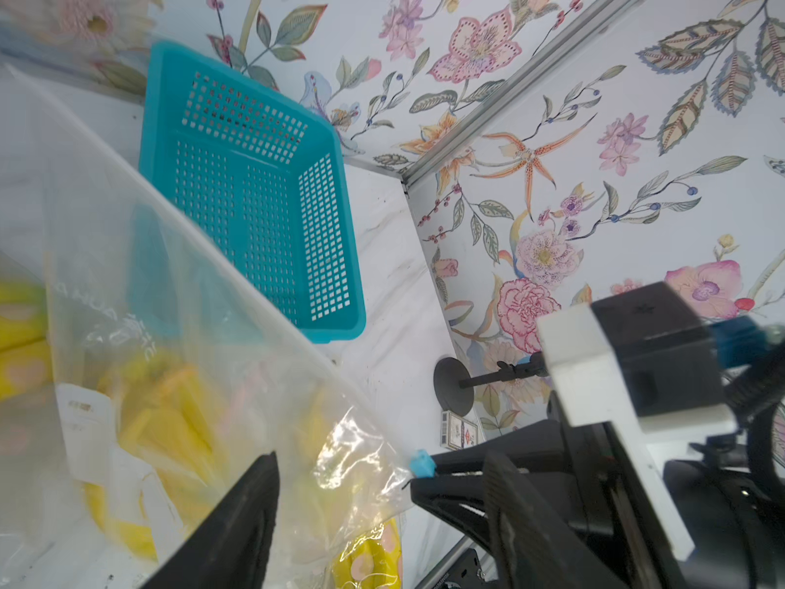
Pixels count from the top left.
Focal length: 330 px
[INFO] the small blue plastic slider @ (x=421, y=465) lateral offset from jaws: Right by 2.0 cm
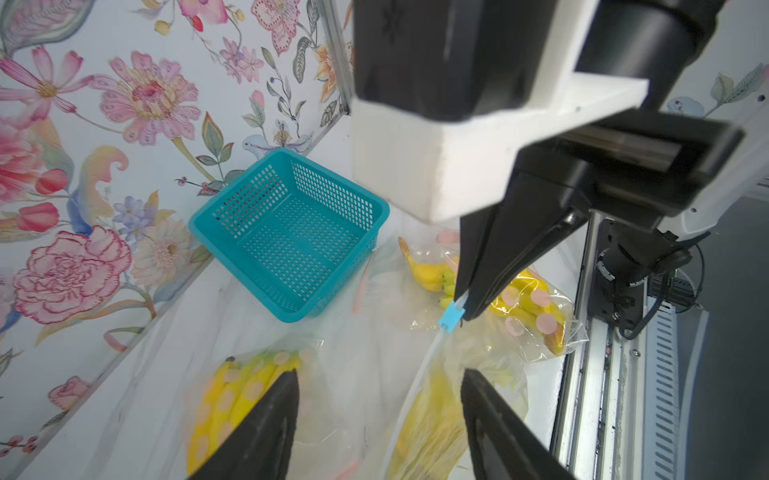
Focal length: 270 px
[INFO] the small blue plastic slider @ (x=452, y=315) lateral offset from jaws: Right by 3.6 cm
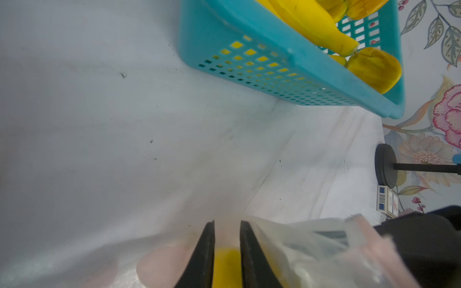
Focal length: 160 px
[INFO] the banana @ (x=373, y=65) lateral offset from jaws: Right by 13.0 cm
